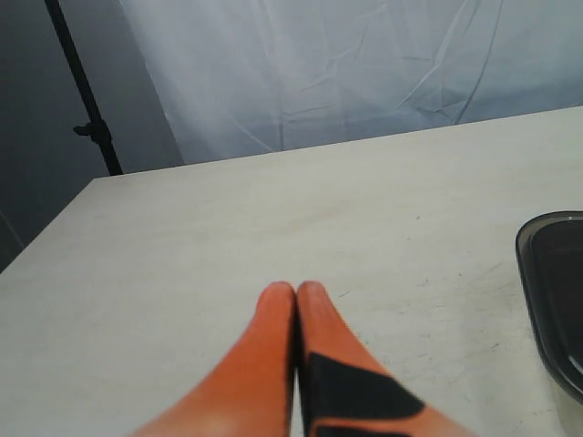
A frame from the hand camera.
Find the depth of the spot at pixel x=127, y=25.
68.2 centimeters.
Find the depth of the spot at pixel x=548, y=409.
27.2 centimeters.
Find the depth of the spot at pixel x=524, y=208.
44.8 centimeters.
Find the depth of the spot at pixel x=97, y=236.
57.1 centimeters.
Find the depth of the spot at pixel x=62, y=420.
33.5 centimeters.
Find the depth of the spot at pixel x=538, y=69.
66.1 centimeters.
